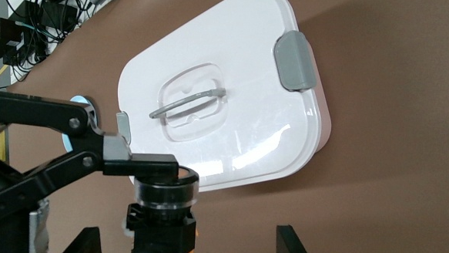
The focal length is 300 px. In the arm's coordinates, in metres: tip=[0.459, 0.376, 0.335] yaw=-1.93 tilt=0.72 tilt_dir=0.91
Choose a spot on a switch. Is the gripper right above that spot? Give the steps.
Switch: at (162, 234)
Going straight down, the gripper lands at: (351, 177)
Offset right in the picture ≈ -0.052 m
Offset up in the picture ≈ -0.017 m
Picture right, in the arm's axes = (cos(yaw), sin(yaw)) = (cos(-1.93), sin(-1.93)) = (-0.352, -0.936)
Picture up, in the arm's axes = (-sin(yaw), cos(yaw)) = (0.936, -0.352)
Move = offset right · picture right + offset up · picture up = -0.052 · (-0.352, -0.936) + (-0.017) · (0.936, -0.352) = (0.002, 0.055) m
Goal = tip + move = (0.459, 0.376) + (0.002, 0.055) = (0.461, 0.431) m
Length of the move = √(0.002² + 0.055²) = 0.055 m
Lined up (within 0.02 m)? 0.055 ≥ 0.02, so no
